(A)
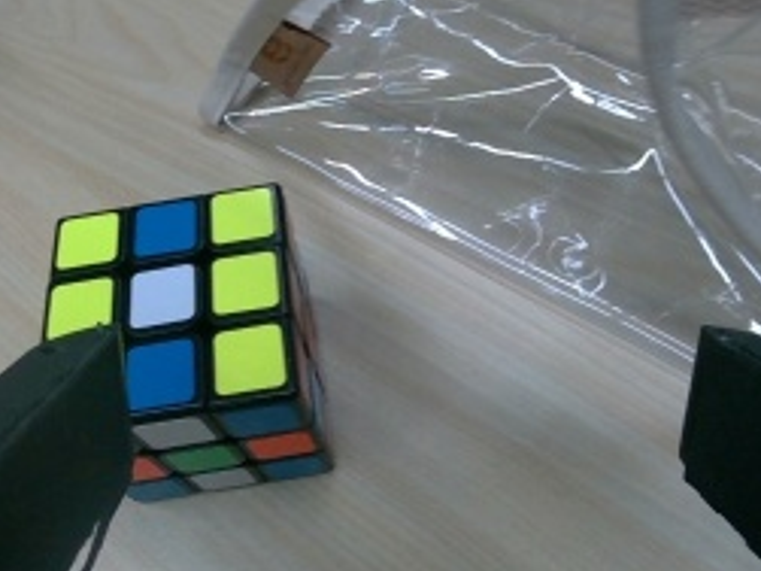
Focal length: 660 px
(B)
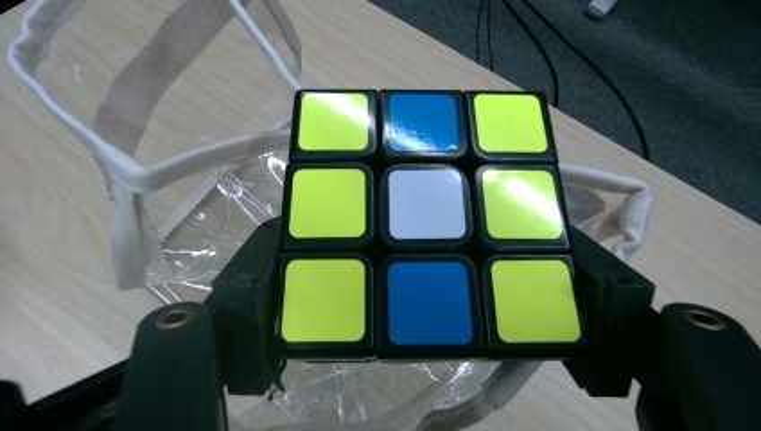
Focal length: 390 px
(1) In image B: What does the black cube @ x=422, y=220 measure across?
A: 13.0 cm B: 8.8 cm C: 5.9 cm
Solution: C: 5.9 cm
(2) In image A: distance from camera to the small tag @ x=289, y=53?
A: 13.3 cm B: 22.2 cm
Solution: B: 22.2 cm
